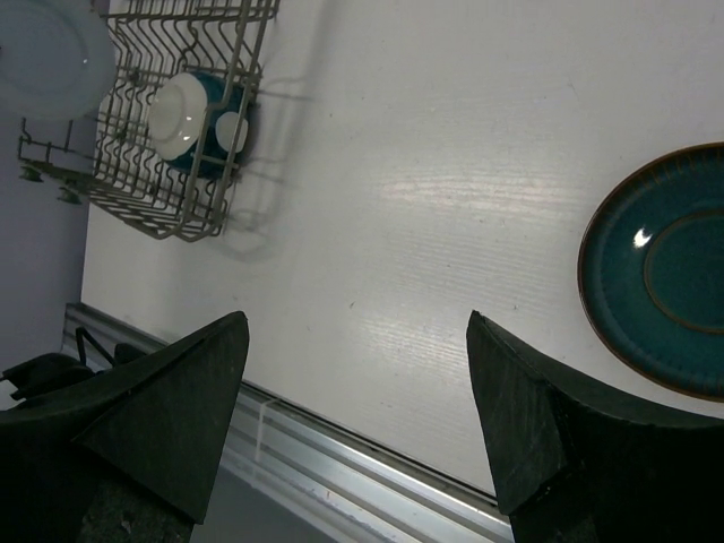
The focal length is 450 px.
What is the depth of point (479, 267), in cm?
33.1
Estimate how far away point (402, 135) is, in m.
0.373
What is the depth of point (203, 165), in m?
0.466
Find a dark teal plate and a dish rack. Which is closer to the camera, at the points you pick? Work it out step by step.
Dark teal plate: pixel (652, 249), depth ≈ 26.3 cm
Dish rack: pixel (164, 39), depth ≈ 58.9 cm
Compare the depths: 26.3 < 58.9
Closer to the camera: dark teal plate
